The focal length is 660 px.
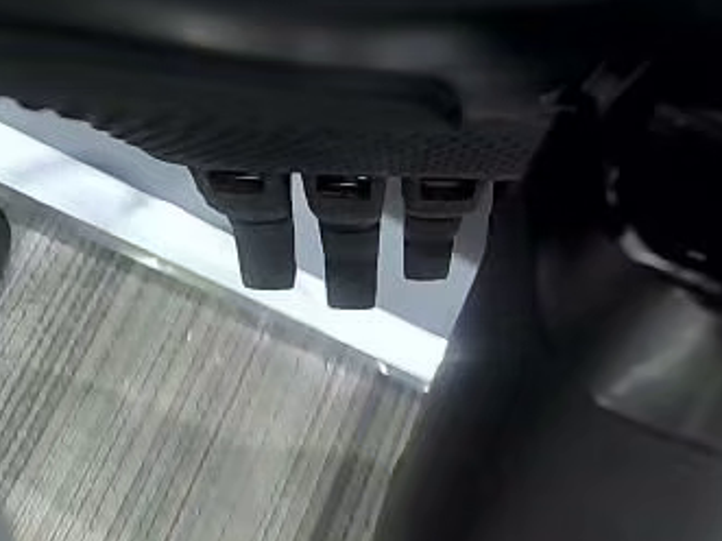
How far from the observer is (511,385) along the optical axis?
0.226 ft

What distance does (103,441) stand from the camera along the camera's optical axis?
584mm

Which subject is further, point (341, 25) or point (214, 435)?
point (214, 435)

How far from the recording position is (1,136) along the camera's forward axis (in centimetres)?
47.2

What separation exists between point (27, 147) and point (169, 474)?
29.7 centimetres

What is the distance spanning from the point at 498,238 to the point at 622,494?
0.100 ft

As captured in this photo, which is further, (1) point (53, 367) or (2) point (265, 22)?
(1) point (53, 367)

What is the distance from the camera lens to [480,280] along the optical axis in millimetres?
75

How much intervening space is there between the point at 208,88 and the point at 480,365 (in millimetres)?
41

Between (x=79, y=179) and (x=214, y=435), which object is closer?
(x=79, y=179)

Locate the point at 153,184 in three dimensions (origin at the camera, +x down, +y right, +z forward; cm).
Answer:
(-6.1, -14.8, 48.9)

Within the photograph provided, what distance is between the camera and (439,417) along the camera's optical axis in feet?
0.27

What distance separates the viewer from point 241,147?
0.08 m

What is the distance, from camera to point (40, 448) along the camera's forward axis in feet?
1.87

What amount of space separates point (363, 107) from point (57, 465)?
591 mm

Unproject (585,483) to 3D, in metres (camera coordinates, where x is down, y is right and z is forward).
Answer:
(0.023, 0.024, 0.067)

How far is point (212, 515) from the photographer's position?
0.60m
